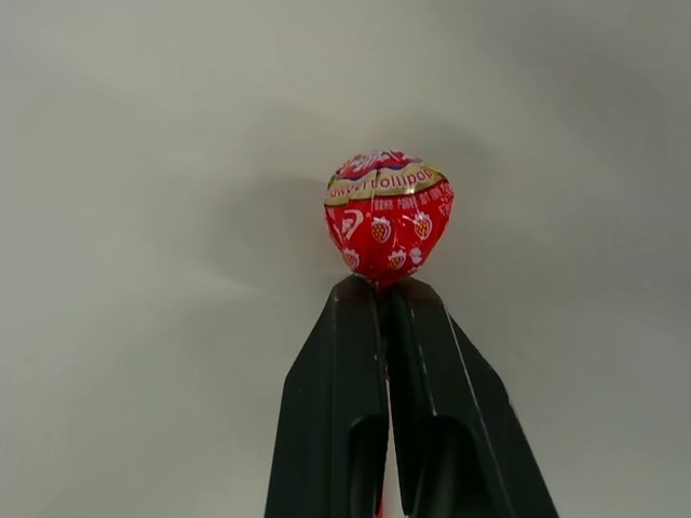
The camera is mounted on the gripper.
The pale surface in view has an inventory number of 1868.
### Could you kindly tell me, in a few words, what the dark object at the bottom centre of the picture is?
The black gripper's jaws

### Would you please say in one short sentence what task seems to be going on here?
A gripper seems to be holding a lollipop, perhaps to pick it up or move it.

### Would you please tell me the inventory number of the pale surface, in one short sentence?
The pale surface's inventory number is 1868.

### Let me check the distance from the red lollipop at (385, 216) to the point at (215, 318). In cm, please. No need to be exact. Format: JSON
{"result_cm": 5}

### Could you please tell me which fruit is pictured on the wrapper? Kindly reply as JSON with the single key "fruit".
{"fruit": "strawberry"}

